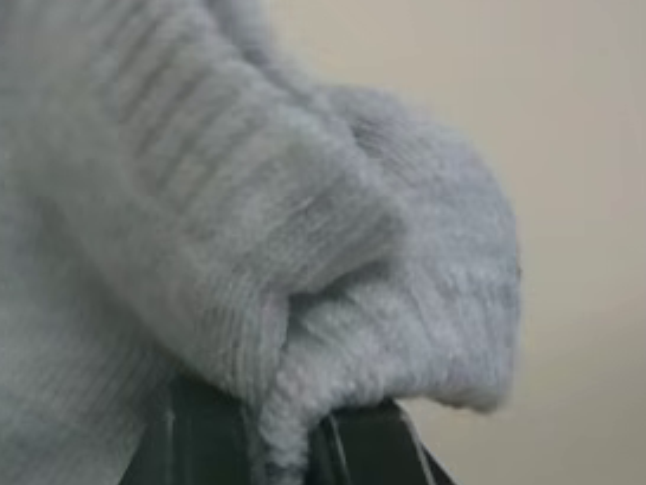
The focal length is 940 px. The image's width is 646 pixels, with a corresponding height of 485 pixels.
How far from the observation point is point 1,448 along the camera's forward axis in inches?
3.50

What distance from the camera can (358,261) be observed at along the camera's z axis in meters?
0.08

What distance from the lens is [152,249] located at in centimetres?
8.4

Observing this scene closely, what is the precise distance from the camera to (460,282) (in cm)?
9.0

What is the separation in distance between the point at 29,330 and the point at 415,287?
0.131ft

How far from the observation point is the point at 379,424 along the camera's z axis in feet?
0.24

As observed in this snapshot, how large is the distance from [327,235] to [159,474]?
0.03 metres

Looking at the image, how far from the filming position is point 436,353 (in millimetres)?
84

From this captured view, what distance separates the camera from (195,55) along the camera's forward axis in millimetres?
84

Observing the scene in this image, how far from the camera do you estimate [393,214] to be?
3.39 inches

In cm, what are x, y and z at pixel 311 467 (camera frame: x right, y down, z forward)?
(-0.1, 1.7, 7.2)

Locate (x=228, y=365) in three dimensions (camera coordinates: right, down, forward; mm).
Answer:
(-8, 10, 77)

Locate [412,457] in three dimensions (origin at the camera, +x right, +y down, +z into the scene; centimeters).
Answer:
(0.7, 1.7, 7.3)

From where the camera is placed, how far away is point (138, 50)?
86 mm
